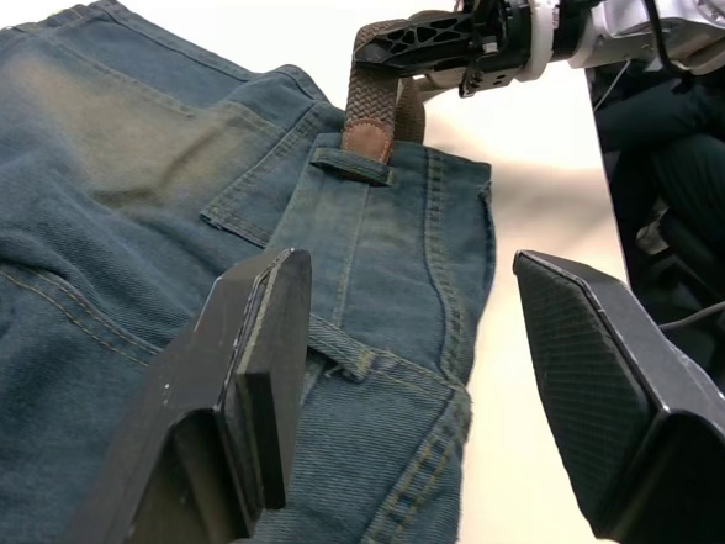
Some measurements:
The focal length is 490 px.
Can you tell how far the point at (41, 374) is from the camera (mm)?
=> 176mm.
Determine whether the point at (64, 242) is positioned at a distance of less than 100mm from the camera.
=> no
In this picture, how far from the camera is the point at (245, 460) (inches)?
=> About 2.4in from the camera.
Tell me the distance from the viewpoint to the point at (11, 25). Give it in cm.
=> The camera is 33.5cm from the point at (11, 25).
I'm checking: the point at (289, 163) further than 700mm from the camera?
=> no
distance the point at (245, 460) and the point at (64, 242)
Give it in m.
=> approx 0.193m
